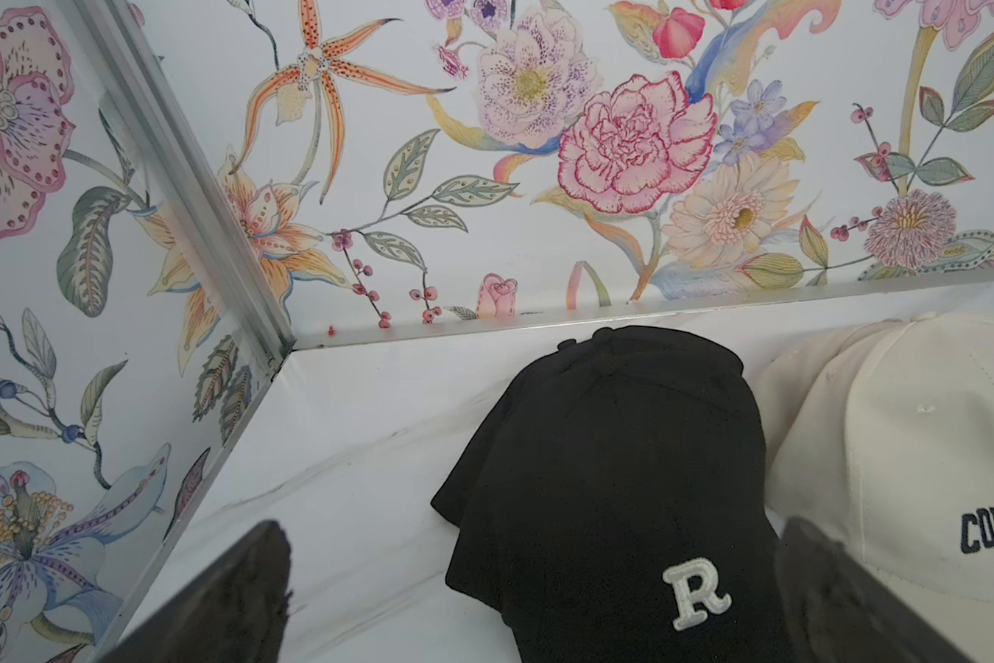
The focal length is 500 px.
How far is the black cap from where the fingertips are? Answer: ~16.5 cm
